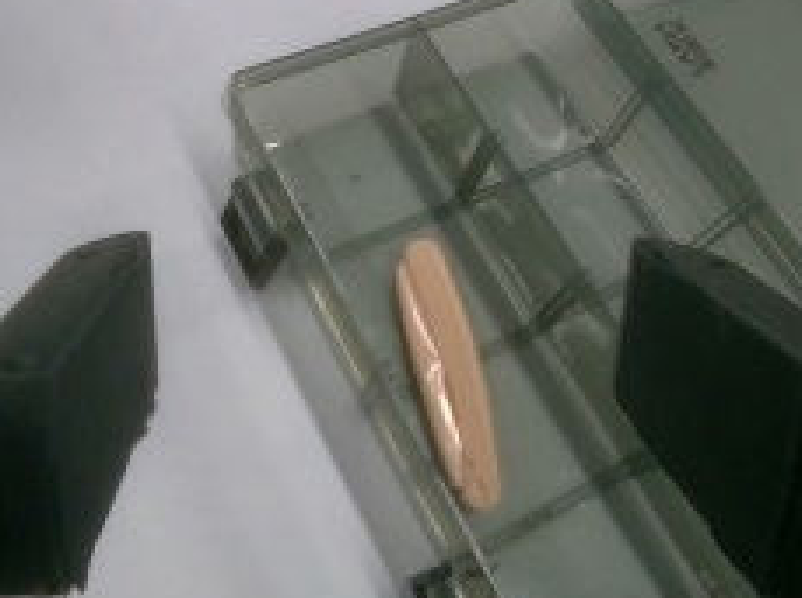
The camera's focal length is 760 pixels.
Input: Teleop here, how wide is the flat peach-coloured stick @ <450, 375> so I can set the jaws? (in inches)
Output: roughly 0.8 inches
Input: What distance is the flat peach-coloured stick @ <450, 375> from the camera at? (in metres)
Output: roughly 0.219 metres
